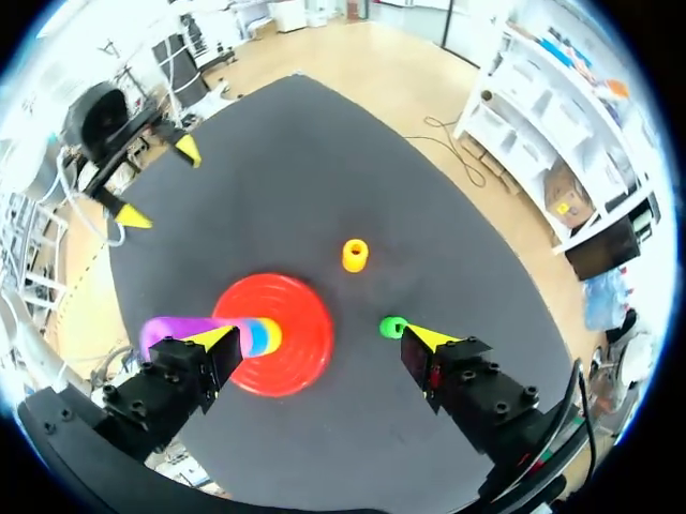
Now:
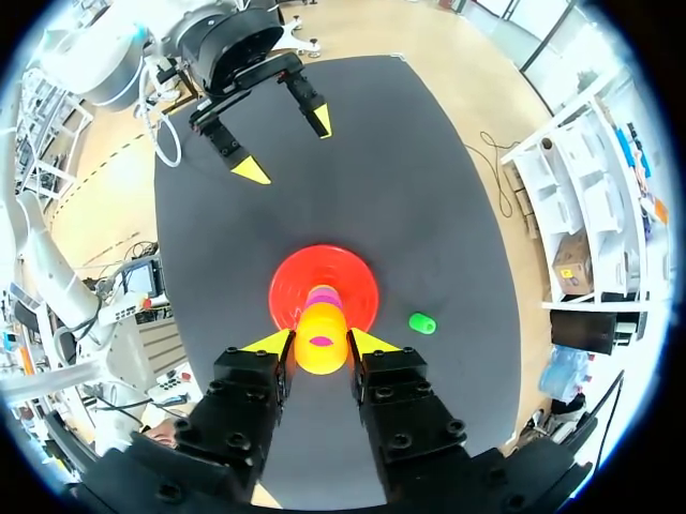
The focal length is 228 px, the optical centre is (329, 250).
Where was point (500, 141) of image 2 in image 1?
[446, 119]
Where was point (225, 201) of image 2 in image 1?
[163, 265]
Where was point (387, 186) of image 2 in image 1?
[305, 193]
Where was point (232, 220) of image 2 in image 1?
[171, 280]
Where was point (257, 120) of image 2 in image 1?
[177, 182]
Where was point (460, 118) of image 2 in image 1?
[399, 114]
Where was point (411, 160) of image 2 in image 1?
[324, 157]
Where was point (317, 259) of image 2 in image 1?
[247, 293]
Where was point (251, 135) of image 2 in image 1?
[174, 197]
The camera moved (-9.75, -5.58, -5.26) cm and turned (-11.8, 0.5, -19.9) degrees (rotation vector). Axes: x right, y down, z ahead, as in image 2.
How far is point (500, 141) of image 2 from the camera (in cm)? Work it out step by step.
Same point in image 1: (446, 119)
Lens distortion: too large to triangulate
Depth by eye ≈ 118.2 cm
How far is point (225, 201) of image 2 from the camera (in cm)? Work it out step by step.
Same point in image 1: (163, 265)
Lens distortion: too large to triangulate
Depth by eye ≈ 36.9 cm
